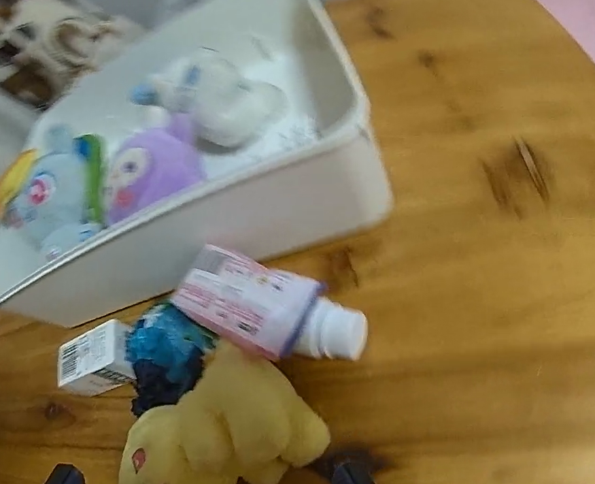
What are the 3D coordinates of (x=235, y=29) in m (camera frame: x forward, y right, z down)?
(0.367, -0.046, -0.208)

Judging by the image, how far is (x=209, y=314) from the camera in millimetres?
205

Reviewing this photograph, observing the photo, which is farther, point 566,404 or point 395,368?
point 395,368

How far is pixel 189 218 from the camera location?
0.230 meters

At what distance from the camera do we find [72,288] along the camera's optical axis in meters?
0.275

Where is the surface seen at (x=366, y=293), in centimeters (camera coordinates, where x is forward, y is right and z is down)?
(23.9, 4.0, 2.8)

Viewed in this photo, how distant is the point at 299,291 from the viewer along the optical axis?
0.193m

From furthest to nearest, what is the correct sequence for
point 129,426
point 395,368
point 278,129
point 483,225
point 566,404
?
point 278,129
point 129,426
point 483,225
point 395,368
point 566,404

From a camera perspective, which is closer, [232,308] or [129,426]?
[232,308]

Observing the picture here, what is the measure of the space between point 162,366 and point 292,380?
0.257 feet

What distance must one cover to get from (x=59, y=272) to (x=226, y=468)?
6.91 inches

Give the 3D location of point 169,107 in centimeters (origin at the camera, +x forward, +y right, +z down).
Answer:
(34.6, -10.4, -12.3)

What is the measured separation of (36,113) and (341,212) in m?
0.700

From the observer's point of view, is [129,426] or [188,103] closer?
[129,426]

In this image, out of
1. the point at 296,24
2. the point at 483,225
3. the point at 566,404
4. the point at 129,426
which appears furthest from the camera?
the point at 296,24

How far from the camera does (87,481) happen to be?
247 millimetres

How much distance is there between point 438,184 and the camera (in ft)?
0.843

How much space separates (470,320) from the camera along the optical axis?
208 millimetres

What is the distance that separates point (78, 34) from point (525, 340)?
840 mm

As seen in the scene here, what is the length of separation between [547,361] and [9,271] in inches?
15.60

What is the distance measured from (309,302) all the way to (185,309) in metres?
0.071

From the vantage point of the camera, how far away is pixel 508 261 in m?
0.215

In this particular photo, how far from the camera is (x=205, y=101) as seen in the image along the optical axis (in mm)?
299
